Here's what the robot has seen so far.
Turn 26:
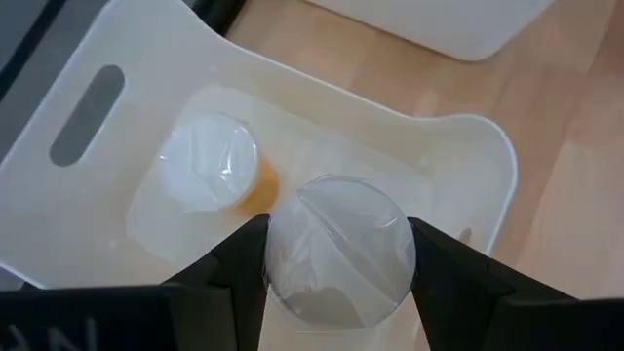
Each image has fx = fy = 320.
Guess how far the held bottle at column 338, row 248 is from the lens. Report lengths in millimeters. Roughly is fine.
90
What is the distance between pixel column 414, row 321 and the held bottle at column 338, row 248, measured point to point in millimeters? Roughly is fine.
127
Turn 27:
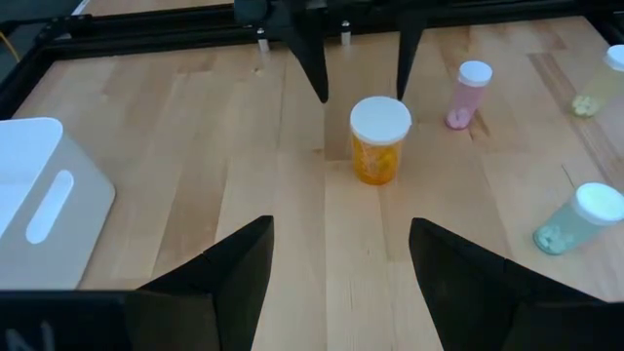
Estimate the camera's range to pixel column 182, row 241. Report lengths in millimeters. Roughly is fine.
269
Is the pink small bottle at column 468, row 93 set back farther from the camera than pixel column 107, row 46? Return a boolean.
false
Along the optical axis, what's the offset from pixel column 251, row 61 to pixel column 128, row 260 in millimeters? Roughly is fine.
-136
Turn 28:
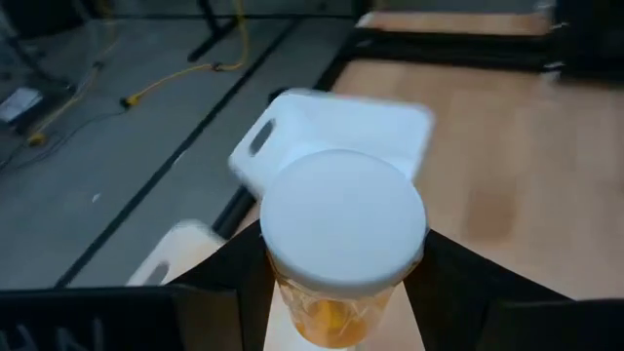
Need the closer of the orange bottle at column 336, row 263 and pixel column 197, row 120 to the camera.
orange bottle at column 336, row 263
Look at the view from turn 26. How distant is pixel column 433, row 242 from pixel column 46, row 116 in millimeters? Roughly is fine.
166
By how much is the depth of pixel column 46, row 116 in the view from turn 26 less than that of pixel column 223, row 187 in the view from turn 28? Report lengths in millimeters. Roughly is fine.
1459
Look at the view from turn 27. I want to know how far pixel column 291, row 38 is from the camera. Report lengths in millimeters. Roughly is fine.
254
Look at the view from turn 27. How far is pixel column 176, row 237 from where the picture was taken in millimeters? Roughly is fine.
272
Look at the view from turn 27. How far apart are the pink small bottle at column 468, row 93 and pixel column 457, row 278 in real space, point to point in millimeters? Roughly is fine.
241
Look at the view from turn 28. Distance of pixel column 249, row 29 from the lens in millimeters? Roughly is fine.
2723
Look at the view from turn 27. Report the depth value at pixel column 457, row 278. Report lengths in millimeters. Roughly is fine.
76
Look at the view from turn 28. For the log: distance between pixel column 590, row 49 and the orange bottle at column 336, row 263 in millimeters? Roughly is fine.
525
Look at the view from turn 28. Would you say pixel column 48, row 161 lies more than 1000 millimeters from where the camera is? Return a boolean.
true
